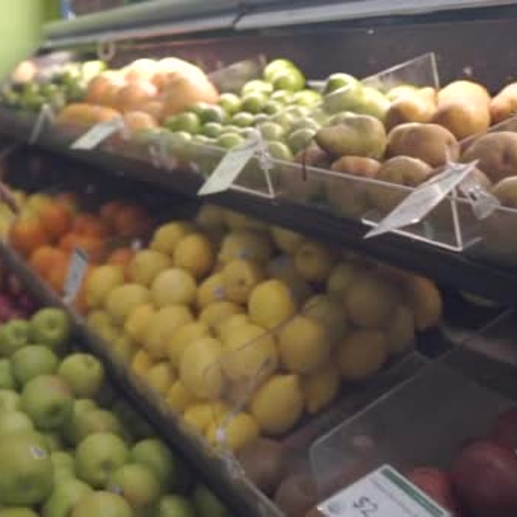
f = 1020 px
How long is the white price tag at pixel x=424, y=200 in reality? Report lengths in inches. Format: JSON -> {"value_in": 4.6}
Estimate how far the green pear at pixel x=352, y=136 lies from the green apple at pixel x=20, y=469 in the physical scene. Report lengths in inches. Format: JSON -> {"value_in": 22.7}
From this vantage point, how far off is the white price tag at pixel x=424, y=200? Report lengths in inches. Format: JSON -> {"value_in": 34.6}
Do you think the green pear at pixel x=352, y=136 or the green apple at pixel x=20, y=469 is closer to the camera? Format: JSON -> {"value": "green pear"}
